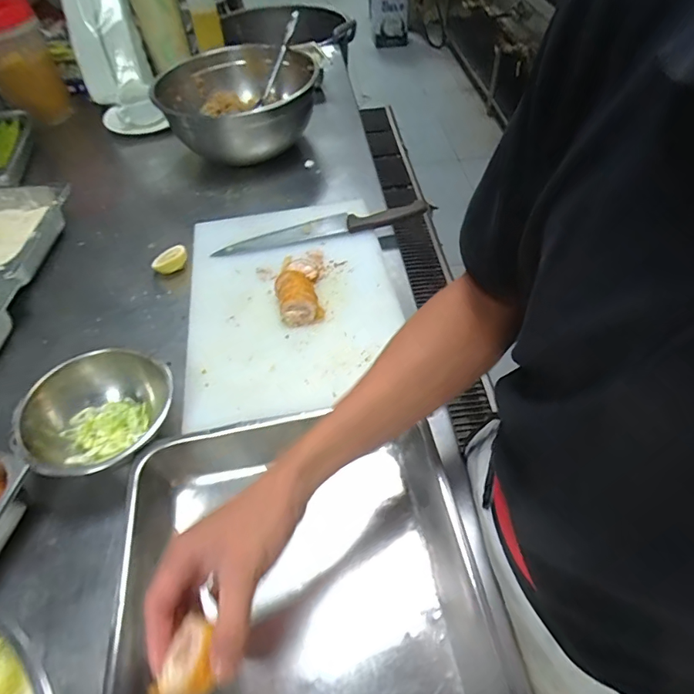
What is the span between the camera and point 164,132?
1185 millimetres

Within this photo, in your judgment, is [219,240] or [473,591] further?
[219,240]

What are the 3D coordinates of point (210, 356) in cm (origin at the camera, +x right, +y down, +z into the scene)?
(-18.7, 1.3, 65.9)

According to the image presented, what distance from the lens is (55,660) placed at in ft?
1.506

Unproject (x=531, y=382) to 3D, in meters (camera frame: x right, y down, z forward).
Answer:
(0.114, 0.022, 0.296)

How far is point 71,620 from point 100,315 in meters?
0.429

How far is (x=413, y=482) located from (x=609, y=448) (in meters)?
0.328

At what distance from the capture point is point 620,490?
0.713 ft

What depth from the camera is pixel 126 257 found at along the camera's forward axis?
865 mm

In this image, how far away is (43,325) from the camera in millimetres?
723

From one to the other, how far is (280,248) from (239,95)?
569 mm

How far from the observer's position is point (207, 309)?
0.709 metres

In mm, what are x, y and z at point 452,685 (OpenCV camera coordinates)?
(93, 298, 422)

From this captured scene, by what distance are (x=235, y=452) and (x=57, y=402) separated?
228 mm

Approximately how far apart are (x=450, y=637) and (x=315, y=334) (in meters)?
0.399

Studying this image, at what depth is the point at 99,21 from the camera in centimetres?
121.4

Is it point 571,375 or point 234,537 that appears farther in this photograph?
point 234,537

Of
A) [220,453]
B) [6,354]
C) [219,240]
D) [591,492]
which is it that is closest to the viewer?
[591,492]

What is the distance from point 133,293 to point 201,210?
256 millimetres

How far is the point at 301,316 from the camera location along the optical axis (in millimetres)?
681

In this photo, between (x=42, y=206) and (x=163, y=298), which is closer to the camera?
(x=163, y=298)

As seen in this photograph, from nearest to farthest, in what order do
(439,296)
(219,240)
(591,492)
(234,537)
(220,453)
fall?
(591,492) < (234,537) < (439,296) < (220,453) < (219,240)

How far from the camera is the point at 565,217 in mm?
237
